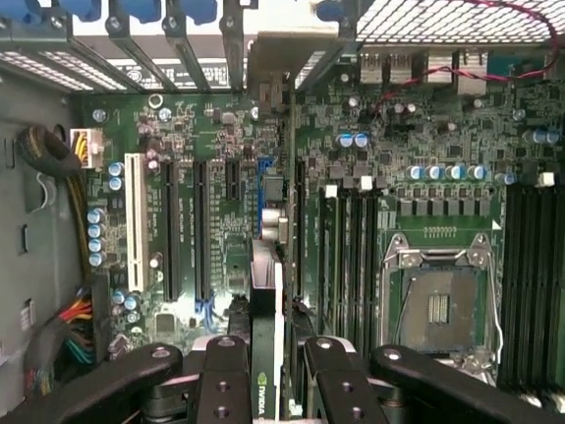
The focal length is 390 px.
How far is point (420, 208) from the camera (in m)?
0.245
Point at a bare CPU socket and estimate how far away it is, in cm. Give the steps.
Pixel: (438, 297)
Endpoints: (380, 294), (490, 294)
Apparent size = 490 - 380 = 110 px
True size ≈ 7.5 cm
Distance from the camera = focal length · true size / apparent size = 390 · 7.5 / 110 = 26.6 cm
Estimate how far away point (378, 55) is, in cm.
22.8
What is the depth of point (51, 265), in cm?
21.8
